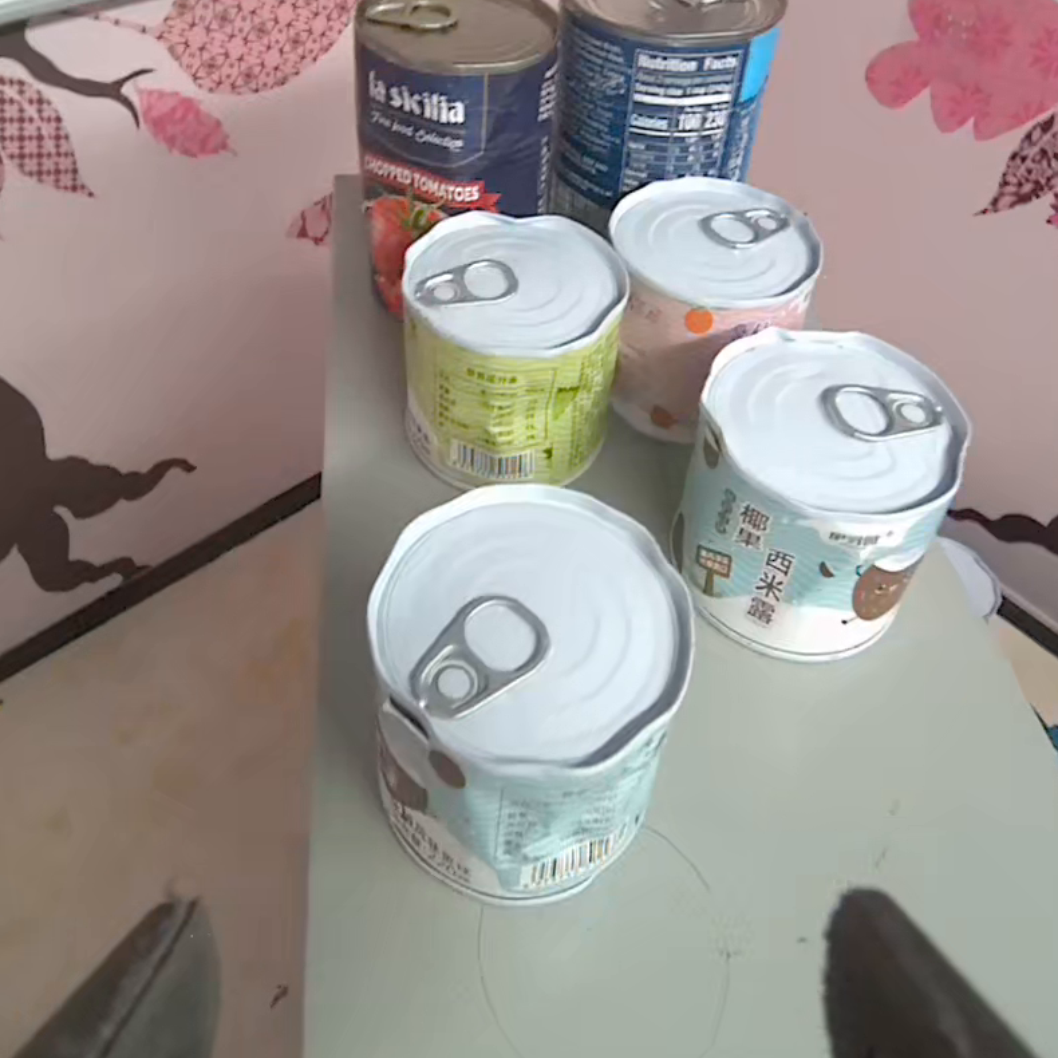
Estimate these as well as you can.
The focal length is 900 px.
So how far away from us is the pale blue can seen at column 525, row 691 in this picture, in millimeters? Around 194 millimeters.
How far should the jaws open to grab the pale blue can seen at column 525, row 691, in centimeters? Looks like 6.7 centimeters.
